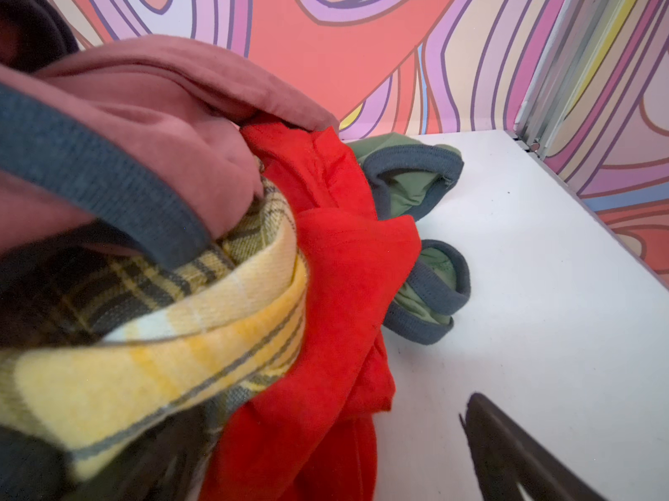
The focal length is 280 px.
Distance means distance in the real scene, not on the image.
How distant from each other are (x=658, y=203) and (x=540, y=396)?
0.813ft

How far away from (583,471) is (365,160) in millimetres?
208

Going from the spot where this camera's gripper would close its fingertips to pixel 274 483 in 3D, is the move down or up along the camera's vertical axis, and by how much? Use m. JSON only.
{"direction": "down", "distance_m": 0.021}

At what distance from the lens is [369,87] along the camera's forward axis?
36.4cm

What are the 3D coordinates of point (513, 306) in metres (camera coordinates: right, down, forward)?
(0.123, 0.036, 0.197)

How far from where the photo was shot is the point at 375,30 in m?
0.325

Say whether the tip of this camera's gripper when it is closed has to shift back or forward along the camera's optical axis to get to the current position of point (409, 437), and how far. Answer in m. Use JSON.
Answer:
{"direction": "forward", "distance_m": 0.053}

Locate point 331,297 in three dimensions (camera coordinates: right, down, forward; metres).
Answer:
(-0.002, 0.019, 0.123)

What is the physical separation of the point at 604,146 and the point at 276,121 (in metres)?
0.359

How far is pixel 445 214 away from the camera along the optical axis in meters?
0.263

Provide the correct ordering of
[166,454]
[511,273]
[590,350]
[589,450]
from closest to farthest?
1. [166,454]
2. [589,450]
3. [590,350]
4. [511,273]

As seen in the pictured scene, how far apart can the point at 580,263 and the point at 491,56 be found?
26.6 centimetres

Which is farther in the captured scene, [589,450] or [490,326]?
[490,326]

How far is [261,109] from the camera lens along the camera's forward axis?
0.195 meters

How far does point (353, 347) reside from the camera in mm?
114

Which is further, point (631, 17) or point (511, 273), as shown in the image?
point (631, 17)

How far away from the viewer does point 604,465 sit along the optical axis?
0.139 m

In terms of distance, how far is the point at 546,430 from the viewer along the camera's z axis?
0.149 metres

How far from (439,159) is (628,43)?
249mm

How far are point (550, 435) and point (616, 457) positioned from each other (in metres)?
0.028

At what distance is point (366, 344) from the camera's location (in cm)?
11.6

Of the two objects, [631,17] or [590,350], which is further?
[631,17]

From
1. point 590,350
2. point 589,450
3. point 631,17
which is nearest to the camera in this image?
point 589,450

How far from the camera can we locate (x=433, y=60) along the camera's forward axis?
349 millimetres

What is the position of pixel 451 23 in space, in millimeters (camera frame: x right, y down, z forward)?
(134, -244, 326)

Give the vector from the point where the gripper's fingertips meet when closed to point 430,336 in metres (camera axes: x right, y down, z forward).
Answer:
(0.059, -0.003, 0.072)

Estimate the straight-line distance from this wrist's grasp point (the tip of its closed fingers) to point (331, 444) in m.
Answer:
0.026
